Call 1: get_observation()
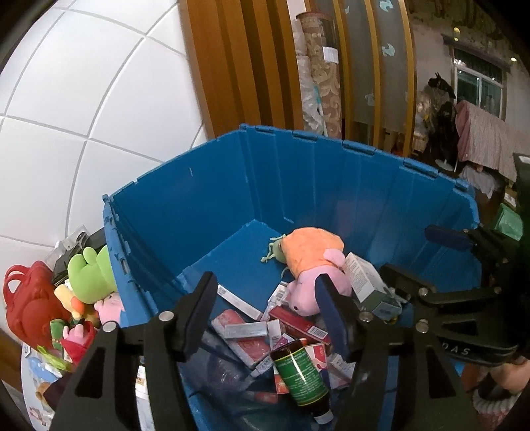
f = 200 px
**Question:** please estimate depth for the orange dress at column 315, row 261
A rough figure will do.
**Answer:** 35 cm

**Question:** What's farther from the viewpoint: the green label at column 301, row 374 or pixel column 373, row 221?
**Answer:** pixel column 373, row 221

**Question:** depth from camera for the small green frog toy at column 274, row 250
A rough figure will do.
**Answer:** 50 cm

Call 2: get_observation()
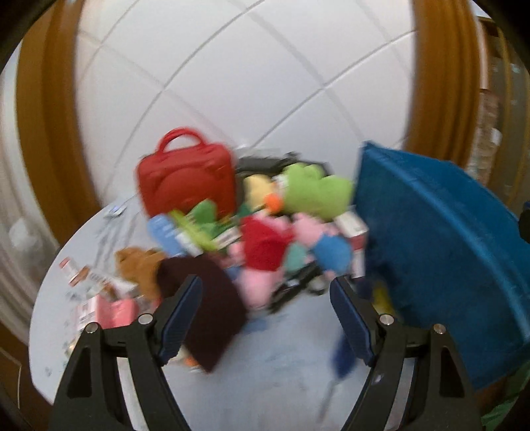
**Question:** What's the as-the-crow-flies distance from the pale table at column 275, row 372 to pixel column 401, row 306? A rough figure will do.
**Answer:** 28 cm

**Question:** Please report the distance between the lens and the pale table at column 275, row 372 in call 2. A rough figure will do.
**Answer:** 30 cm

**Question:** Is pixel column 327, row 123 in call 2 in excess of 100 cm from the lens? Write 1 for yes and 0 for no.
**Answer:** 0

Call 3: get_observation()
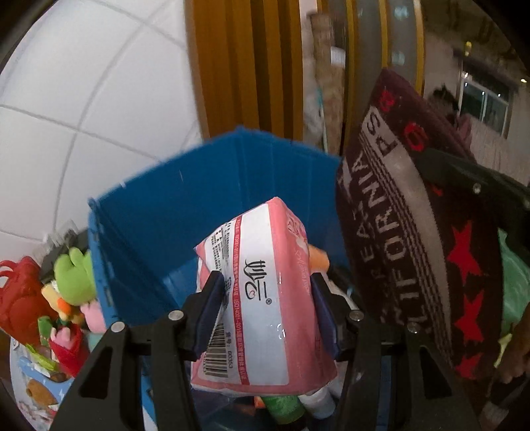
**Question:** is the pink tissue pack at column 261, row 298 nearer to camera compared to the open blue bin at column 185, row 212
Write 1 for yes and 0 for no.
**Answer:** 1

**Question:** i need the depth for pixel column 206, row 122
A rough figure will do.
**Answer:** 64 cm

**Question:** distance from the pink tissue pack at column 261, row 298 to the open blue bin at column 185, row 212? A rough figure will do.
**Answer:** 44 cm

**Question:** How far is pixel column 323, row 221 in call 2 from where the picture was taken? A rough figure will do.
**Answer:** 51 cm

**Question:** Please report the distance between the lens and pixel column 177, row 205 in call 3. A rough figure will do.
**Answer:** 45 cm

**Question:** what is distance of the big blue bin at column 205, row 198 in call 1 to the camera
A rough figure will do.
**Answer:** 52 cm

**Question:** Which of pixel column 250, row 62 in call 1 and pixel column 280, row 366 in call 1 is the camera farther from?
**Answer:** pixel column 250, row 62 in call 1

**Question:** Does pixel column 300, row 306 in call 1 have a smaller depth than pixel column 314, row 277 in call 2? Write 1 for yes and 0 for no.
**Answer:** 1

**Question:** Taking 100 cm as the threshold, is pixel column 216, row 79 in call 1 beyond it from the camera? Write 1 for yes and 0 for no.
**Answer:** 0

